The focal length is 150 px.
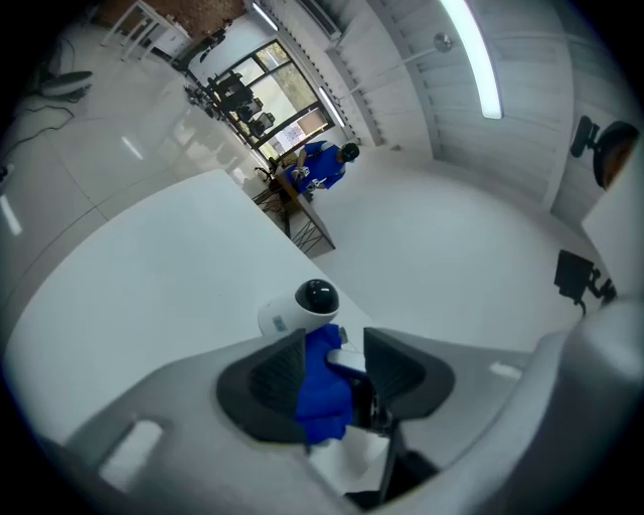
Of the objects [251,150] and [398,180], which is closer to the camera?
[398,180]

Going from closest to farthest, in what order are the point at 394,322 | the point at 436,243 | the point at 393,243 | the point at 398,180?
1. the point at 394,322
2. the point at 436,243
3. the point at 393,243
4. the point at 398,180

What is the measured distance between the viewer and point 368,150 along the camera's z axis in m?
3.264

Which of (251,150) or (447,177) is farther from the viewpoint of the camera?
(251,150)

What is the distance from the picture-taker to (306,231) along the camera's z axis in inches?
88.54

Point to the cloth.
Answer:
(325,387)

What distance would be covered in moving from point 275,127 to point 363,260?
471.2 cm

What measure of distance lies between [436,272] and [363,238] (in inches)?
31.04

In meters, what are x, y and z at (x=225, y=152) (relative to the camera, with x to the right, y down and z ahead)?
(-1.877, -1.902, 2.151)

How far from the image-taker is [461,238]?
1018mm

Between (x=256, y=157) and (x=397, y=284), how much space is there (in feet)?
14.851

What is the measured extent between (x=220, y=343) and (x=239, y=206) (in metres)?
0.302

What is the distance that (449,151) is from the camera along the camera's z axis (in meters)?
1.566

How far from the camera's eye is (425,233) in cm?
124.0

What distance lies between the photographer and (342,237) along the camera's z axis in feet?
5.787

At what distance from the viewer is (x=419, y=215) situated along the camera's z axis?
1388 mm

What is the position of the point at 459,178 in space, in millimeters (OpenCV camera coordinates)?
(1577, -934, 1370)

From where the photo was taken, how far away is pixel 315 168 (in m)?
1.592
